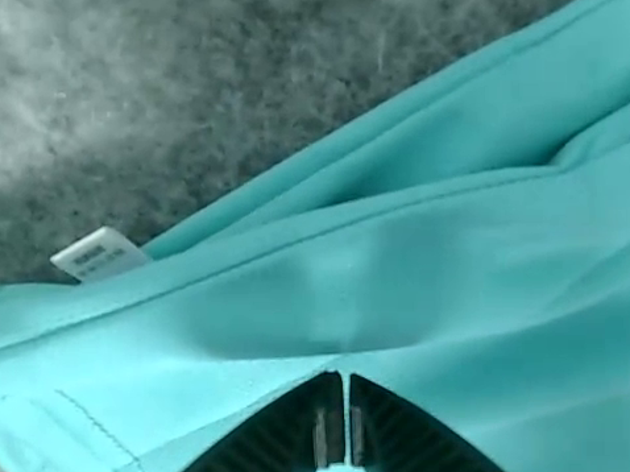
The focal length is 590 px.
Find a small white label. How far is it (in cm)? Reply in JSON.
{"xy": [99, 255], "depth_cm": 12.6}
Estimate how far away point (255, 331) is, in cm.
13.0
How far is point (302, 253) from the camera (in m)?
0.12
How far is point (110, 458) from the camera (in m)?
0.15
